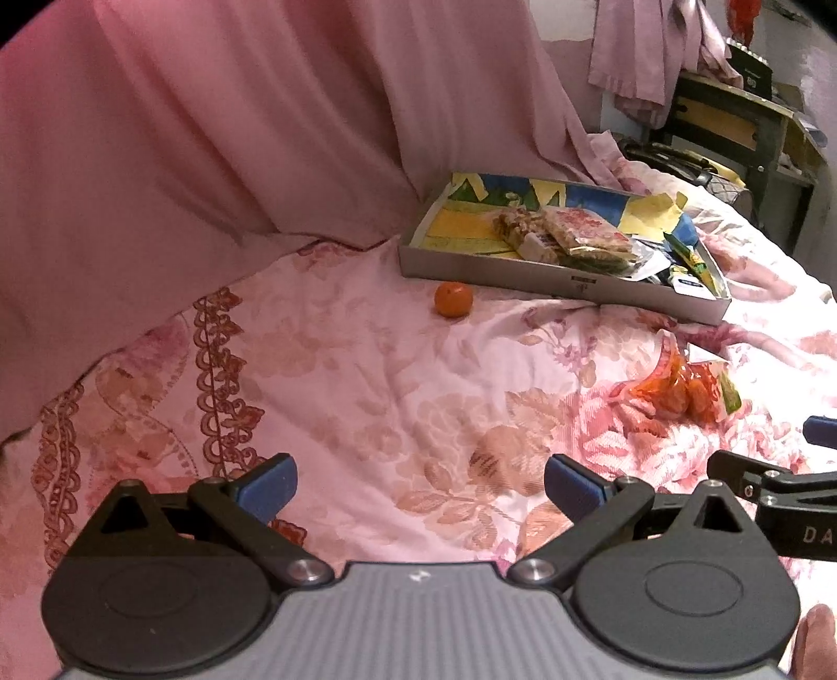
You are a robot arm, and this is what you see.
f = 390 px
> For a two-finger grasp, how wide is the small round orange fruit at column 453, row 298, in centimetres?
roughly 3.5 cm
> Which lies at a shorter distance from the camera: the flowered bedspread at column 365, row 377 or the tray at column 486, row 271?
the flowered bedspread
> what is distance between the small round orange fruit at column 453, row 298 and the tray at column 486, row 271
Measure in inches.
roughly 2.2 in
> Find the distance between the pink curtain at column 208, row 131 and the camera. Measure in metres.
roughly 0.317 m
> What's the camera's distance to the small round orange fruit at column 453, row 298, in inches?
roughly 13.0 in
